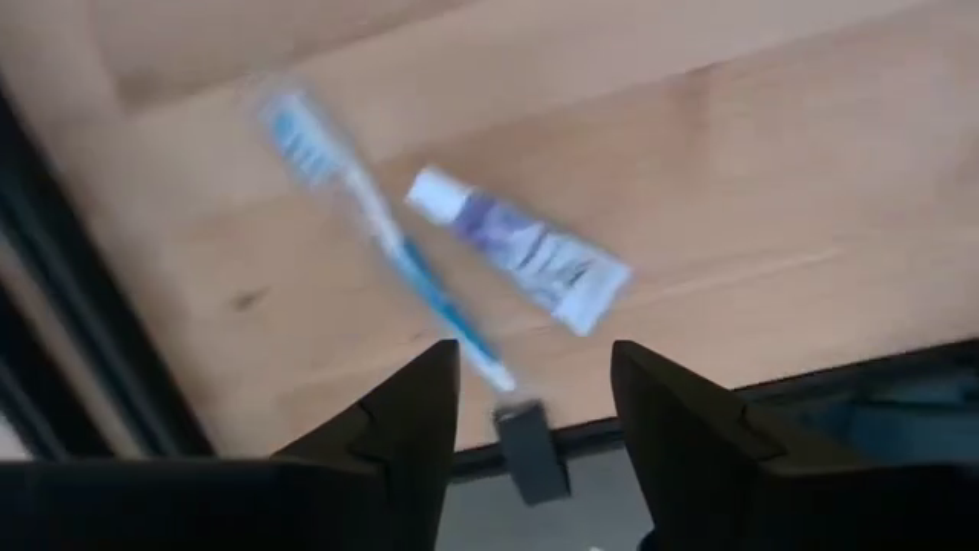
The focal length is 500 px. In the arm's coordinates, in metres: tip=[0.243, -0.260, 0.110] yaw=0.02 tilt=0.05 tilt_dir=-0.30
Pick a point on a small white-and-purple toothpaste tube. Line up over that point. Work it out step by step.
Small white-and-purple toothpaste tube: pixel (520, 251)
Spot straight below the gripper: (504, 229)
Error right in the image: about 0.007 m
Error up in the image: about -0.010 m
Image right, in the arm's axes = (cos(yaw), sin(yaw)) = (cos(0.02), sin(0.02)) = (1.000, 0.020)
Image up, in the arm's axes = (-sin(yaw), cos(yaw)) = (-0.020, 1.000)
Move = error right * image right + error up * image up = 0.007 * (1.000, 0.020) + (-0.010) * (-0.020, 1.000) = (0.007, -0.010) m
Goal = tip + move = (0.243, -0.260) + (0.007, -0.010) = (0.250, -0.270) m
Length of the move = sqrt(0.007^2 + (-0.010)^2) = 0.012 m
Lined up before moving (within 0.02 m)? 0.012 < 0.02, so yes
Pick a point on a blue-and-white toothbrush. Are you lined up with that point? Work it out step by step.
Blue-and-white toothbrush: pixel (383, 230)
Spot straight below the gripper: (504, 229)
Error right in the image: about -0.055 m
Error up in the image: about -0.002 m
Image right, in the arm's axes = (cos(yaw), sin(yaw)) = (cos(0.02), sin(0.02)) = (1.000, 0.020)
Image up, in the arm's axes = (-sin(yaw), cos(yaw)) = (-0.020, 1.000)
Move = error right * image right + error up * image up = -0.055 * (1.000, 0.020) + (-0.002) * (-0.020, 1.000) = (-0.055, -0.003) m
Goal = tip + move = (0.243, -0.260) + (-0.055, -0.003) = (0.188, -0.263) m
Length of the move = sqrt((-0.055)^2 + (-0.003)^2) = 0.055 m
Lined up (within 0.02 m)? 0.055 >= 0.02, so no
